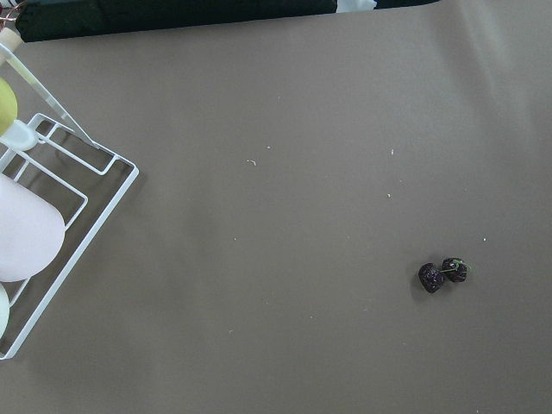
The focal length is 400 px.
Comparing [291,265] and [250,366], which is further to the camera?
[291,265]

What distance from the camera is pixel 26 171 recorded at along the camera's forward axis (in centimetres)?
44.2

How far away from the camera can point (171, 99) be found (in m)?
0.478

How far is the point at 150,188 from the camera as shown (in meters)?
0.447

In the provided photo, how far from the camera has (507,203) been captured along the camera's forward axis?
0.468 meters

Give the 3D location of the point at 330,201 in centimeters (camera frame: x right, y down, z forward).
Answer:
(6.2, -0.9, 45.6)

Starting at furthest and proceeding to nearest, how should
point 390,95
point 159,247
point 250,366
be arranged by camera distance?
point 390,95, point 159,247, point 250,366

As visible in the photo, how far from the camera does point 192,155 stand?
461 mm

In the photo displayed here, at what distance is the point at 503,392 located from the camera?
0.411m

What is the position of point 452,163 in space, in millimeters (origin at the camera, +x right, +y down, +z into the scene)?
(210, -55, 478)

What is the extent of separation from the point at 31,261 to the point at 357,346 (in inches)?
12.23

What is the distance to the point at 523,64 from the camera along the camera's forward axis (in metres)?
0.524

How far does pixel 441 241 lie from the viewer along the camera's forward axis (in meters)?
0.451

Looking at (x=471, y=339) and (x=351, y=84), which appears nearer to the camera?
(x=471, y=339)

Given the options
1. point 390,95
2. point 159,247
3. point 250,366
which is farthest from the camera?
point 390,95

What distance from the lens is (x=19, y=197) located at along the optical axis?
0.299 metres

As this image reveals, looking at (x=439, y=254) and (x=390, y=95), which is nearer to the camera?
(x=439, y=254)

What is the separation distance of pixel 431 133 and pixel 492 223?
0.127 m

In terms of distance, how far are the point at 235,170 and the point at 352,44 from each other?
0.747 ft

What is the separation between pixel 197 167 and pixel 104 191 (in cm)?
10.3

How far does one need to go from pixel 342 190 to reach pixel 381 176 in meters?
0.050

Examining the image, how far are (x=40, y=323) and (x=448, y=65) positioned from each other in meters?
0.559

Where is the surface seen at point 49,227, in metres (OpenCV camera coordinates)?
(-0.185, 0.015, 0.327)
